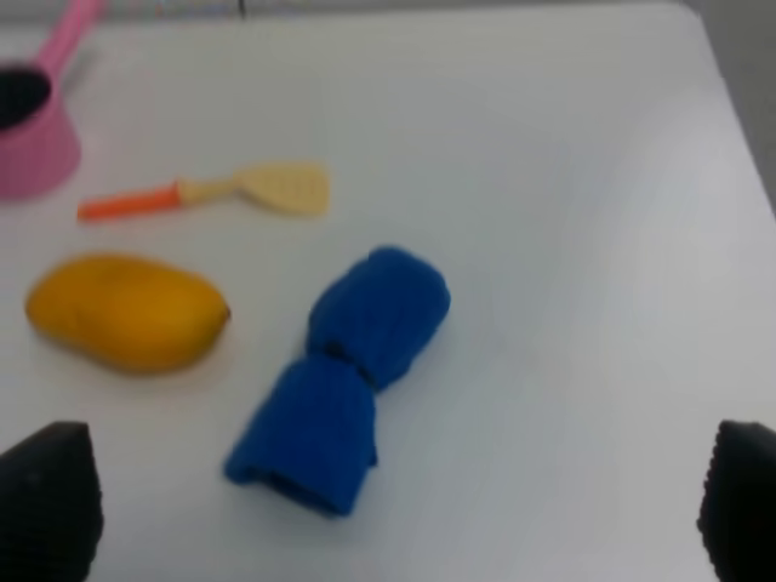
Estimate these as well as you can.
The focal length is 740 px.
**Relative to where the hand is now, is the blue cloth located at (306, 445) left or right?**
Left.

